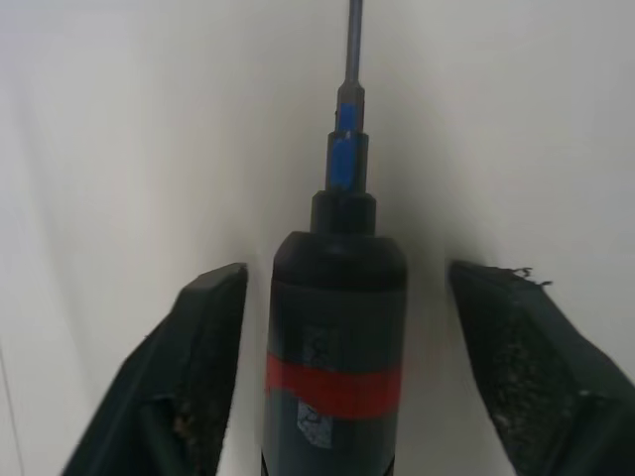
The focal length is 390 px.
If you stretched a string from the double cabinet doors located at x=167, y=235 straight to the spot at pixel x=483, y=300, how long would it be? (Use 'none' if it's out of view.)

none

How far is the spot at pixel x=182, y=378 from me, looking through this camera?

~6.1 cm

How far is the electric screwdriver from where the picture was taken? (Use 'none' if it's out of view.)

~7.8 cm

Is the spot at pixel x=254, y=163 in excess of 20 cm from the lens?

No

